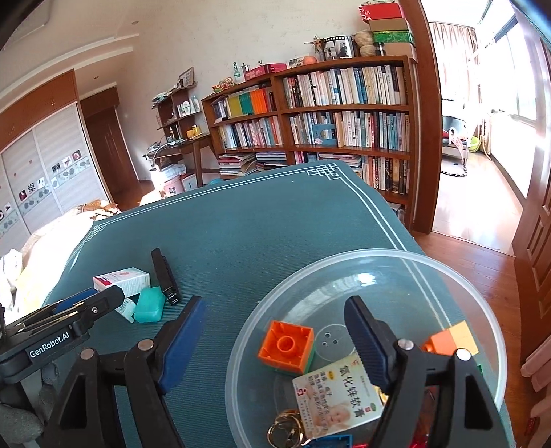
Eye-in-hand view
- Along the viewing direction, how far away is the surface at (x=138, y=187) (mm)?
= 3996
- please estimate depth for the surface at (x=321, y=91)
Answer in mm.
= 1115
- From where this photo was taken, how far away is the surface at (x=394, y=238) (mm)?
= 266
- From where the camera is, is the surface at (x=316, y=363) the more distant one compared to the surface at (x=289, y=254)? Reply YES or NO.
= NO
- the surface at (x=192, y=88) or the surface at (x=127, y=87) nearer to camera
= surface at (x=192, y=88)
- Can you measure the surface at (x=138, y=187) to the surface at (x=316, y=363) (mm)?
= 4888
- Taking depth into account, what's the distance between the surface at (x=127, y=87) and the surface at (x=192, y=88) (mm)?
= 2370
